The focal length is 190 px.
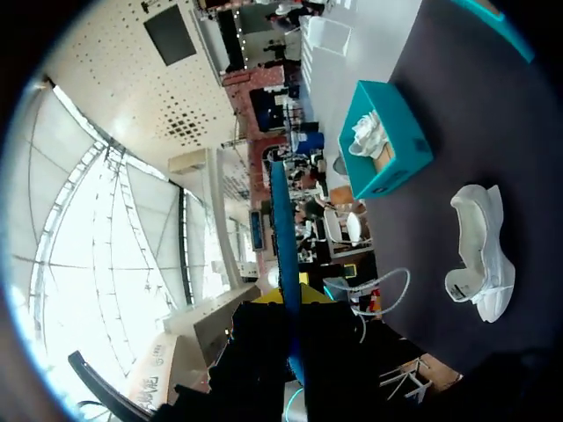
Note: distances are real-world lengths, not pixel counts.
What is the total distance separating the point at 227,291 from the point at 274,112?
7.451 meters

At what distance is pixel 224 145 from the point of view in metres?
6.439

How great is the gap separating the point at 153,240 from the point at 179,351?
4.040 m

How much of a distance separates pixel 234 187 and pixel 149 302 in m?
5.742

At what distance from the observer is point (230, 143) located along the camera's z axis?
6.431 metres

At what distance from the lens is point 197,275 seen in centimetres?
669.5

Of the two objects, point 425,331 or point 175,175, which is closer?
point 425,331

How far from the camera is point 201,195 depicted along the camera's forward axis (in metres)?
7.568

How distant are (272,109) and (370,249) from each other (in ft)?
19.906

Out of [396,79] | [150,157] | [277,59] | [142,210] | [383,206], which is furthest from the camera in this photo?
[150,157]

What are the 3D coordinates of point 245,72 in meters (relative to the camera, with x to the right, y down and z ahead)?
(-1.683, -4.959, 4.814)

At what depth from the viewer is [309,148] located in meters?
4.728

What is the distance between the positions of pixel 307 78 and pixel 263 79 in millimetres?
1923

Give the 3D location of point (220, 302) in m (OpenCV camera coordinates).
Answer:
(-2.804, 3.280, 6.050)

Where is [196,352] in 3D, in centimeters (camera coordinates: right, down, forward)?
(-297.8, 413.7, 389.5)

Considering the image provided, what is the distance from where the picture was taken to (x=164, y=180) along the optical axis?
21.727 feet

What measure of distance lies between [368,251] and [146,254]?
668.9cm

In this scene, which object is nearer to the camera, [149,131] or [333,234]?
[333,234]

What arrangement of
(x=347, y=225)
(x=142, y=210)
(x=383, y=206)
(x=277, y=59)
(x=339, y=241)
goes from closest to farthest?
(x=383, y=206), (x=339, y=241), (x=347, y=225), (x=277, y=59), (x=142, y=210)

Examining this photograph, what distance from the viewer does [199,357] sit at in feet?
12.526

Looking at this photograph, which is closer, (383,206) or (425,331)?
(425,331)

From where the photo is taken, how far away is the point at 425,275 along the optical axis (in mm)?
478

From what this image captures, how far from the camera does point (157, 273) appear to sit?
4894mm
